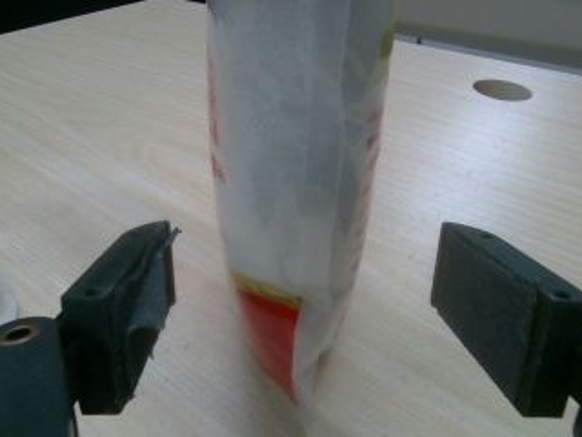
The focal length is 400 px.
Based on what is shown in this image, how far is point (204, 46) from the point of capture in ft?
1.408

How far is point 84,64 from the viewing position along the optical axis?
1.265 feet

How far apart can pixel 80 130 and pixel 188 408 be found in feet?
0.779

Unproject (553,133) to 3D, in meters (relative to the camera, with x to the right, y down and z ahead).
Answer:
(0.194, -0.063, 0.304)

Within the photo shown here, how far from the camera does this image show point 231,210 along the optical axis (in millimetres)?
98

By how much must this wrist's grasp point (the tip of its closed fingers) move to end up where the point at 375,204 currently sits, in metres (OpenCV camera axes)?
(0.047, -0.017, 0.120)

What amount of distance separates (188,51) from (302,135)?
1.305 ft

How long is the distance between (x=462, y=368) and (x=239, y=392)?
8.8cm

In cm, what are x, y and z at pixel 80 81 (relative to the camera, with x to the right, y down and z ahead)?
(-19.7, -12.9, 35.7)

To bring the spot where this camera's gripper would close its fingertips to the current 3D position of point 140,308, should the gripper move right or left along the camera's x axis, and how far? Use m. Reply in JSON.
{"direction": "left", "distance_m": 0.031}

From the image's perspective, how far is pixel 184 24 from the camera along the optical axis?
487 millimetres

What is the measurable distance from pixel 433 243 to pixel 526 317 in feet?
0.470

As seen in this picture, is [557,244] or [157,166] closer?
[557,244]

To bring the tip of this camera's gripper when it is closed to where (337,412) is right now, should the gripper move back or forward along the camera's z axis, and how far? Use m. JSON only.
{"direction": "forward", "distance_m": 0.031}

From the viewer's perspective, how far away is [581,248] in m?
0.214

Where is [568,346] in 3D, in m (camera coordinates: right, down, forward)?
(0.047, 0.022, 0.070)

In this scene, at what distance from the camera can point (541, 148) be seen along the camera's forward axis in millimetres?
287

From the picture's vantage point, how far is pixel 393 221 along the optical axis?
22.3 cm

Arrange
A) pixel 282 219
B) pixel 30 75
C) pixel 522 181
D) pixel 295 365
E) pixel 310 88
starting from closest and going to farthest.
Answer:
pixel 310 88 → pixel 282 219 → pixel 295 365 → pixel 522 181 → pixel 30 75

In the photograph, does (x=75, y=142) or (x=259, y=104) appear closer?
(x=259, y=104)

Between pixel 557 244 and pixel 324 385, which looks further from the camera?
pixel 557 244

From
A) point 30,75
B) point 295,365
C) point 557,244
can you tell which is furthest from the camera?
point 30,75

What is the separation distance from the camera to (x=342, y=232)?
0.282ft

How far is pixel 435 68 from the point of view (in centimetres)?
39.5

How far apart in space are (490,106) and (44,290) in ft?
1.136

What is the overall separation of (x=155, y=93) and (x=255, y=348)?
0.278 metres

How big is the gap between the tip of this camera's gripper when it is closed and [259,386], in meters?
0.068
